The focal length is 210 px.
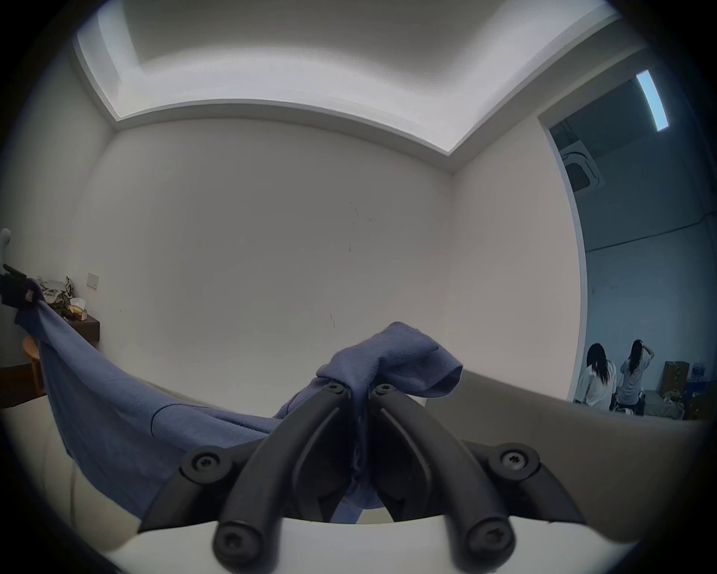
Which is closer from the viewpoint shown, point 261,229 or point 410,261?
point 261,229

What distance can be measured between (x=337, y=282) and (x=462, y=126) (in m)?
1.526

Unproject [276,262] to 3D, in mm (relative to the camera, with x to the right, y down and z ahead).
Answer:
(-427, -132, 1051)

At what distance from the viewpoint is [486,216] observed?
1.050 m

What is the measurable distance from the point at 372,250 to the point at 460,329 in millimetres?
678

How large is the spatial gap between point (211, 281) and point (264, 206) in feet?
1.646

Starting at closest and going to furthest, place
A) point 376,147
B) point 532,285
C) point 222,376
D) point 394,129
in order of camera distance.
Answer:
point 532,285, point 222,376, point 394,129, point 376,147

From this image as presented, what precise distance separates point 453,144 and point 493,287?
1164 mm

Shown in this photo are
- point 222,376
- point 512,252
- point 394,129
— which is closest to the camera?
point 512,252

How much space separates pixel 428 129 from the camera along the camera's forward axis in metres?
1.304

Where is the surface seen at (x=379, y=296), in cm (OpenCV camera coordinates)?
(11.9, 5.1, 116.9)

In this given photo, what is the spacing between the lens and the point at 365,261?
1.169m

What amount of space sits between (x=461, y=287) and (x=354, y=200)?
826 mm

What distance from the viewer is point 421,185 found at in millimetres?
1331

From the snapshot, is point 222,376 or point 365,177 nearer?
point 222,376

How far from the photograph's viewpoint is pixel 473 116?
1070mm

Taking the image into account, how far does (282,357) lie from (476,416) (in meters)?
0.979

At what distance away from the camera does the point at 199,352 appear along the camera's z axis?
0.900m

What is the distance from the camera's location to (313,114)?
107.3 cm

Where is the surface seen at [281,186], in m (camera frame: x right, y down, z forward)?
(-0.442, -0.586, 1.093)

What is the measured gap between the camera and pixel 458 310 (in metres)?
1.166

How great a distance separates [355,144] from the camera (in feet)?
4.072

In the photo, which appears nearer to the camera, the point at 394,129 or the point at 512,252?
the point at 512,252
